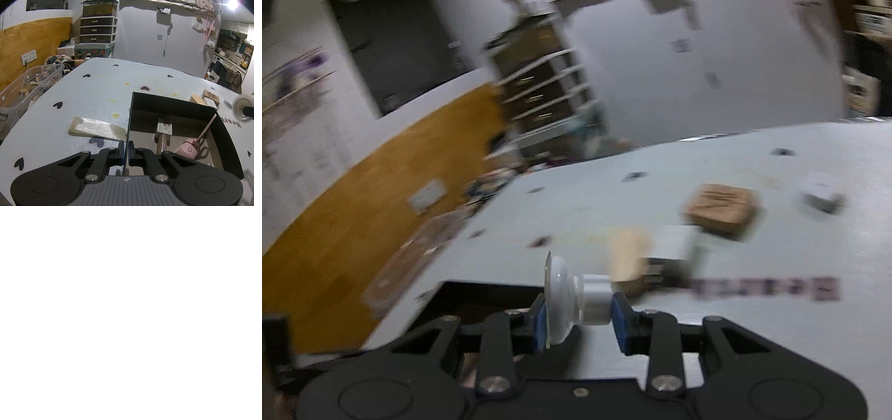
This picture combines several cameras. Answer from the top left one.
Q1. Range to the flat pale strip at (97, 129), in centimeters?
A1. 22.6 centimeters

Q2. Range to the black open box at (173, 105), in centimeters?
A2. 23.0 centimeters

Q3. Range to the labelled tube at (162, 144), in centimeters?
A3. 20.1 centimeters

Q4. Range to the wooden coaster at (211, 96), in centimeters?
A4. 37.3 centimeters

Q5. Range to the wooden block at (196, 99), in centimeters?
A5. 32.4 centimeters

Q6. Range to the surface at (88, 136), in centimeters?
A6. 21.9 centimeters

